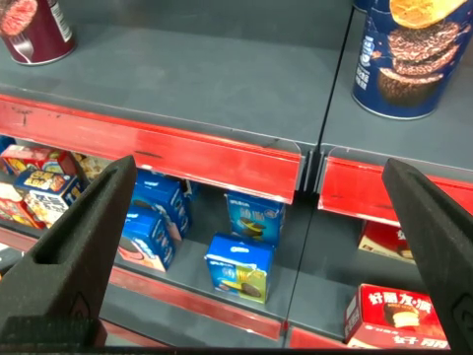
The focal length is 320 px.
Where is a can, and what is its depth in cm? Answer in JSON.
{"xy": [419, 33], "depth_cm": 20.4}
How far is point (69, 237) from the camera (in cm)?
8.4
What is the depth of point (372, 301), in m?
0.444
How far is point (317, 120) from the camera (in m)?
0.255
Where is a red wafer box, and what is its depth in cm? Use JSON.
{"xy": [46, 159], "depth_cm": 67.4}
